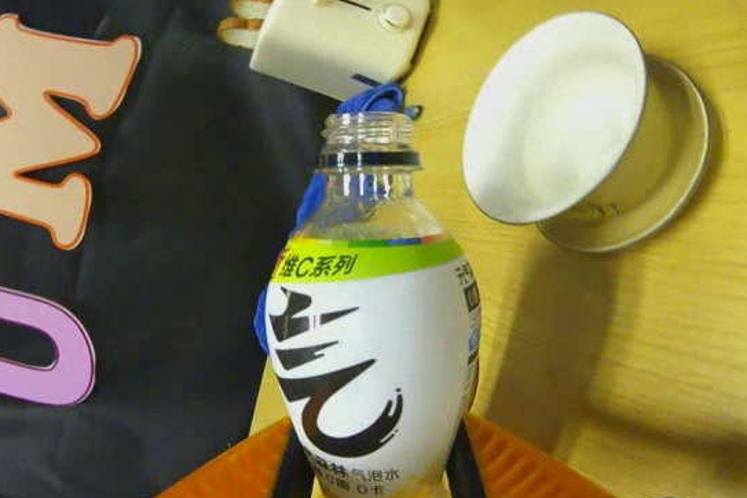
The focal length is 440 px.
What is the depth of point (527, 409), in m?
0.159
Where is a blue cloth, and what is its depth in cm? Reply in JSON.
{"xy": [384, 99], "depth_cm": 40.9}
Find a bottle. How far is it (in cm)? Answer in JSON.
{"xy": [372, 295], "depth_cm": 9.3}
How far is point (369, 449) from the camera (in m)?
0.096
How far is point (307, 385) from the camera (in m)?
0.096
